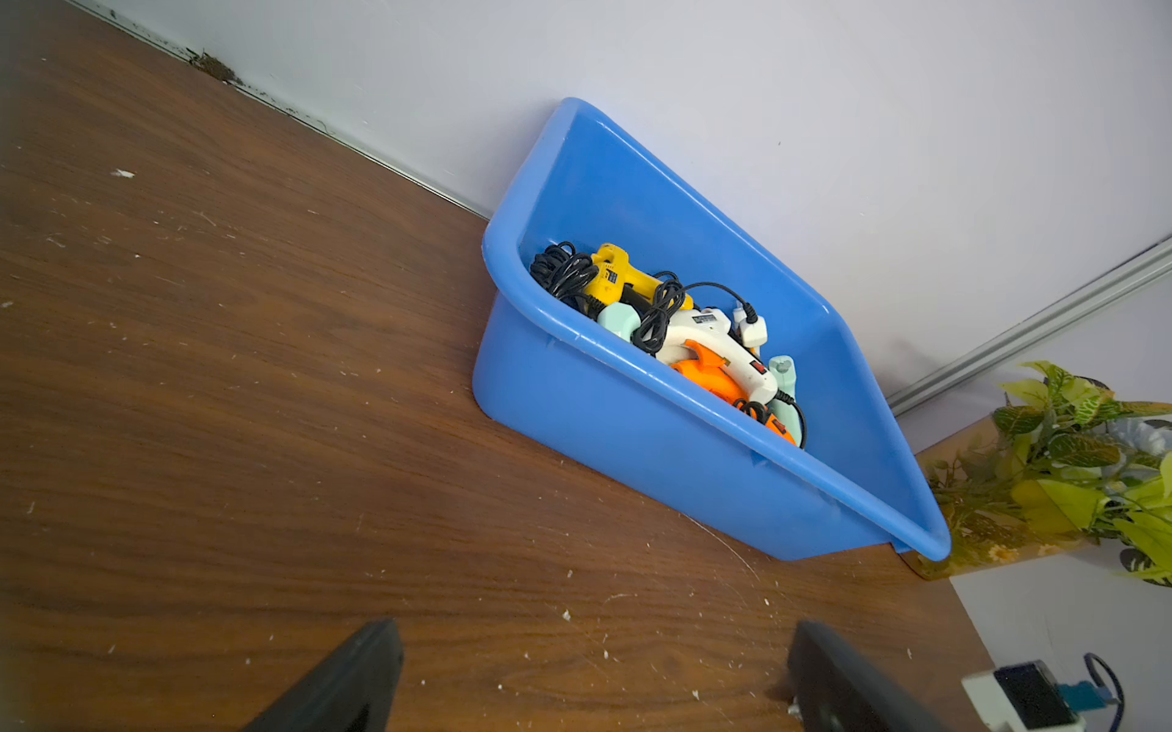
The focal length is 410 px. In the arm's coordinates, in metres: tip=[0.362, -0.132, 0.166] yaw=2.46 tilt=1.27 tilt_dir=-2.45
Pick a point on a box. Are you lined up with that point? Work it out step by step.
Box: pixel (633, 444)
Where the gripper would land if it went straight down: (409, 712)
Gap right in the picture ≈ 0.092 m
Gap up in the picture ≈ 0.136 m
Picture right, in the arm's axes = (cos(yaw), sin(yaw)) = (cos(2.46), sin(2.46)) = (-0.777, 0.630)
Picture up, in the arm's axes = (-sin(yaw), cos(yaw)) = (-0.630, -0.777)
Move = gap right * picture right + gap up * picture up = 0.092 * (-0.777, 0.630) + 0.136 * (-0.630, -0.777) = (-0.157, -0.048) m
New position = tip + move = (0.362, -0.132) + (-0.157, -0.048) = (0.205, -0.180) m
Distance to move = sqrt((-0.157)^2 + (-0.048)^2) = 0.164 m
Lined up (within 0.02 m)? 0.164 >= 0.02, so no
